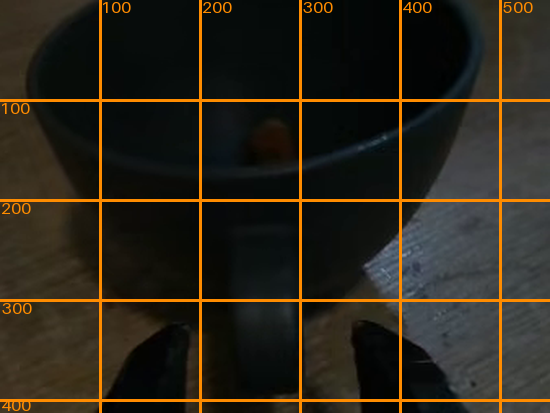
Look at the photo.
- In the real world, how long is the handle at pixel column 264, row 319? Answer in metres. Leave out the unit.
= 0.029
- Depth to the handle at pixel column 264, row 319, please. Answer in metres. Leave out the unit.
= 0.106
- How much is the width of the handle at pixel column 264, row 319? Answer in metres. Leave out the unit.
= 0.012
